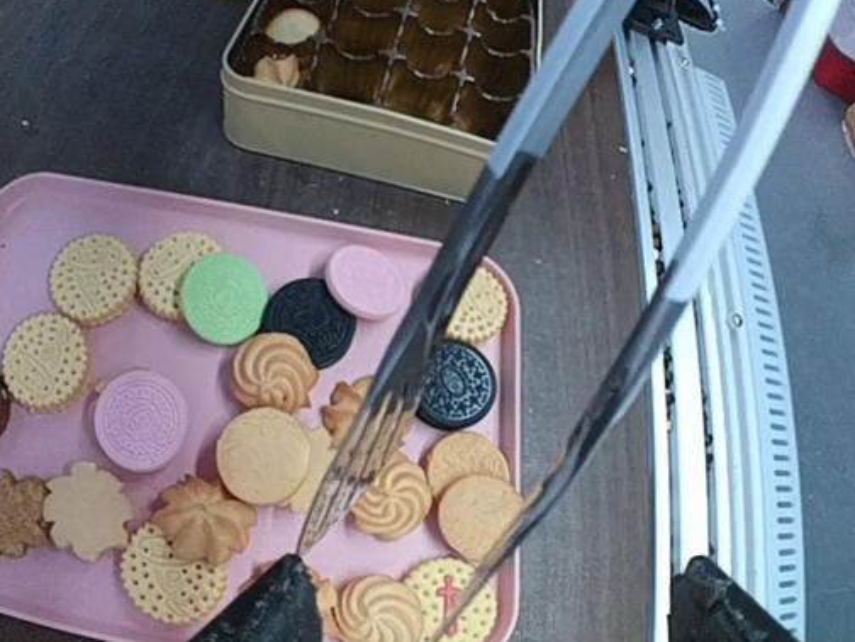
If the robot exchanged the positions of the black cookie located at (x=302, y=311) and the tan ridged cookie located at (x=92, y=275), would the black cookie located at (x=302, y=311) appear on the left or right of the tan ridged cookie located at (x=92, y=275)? left
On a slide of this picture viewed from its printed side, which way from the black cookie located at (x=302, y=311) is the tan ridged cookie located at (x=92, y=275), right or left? left
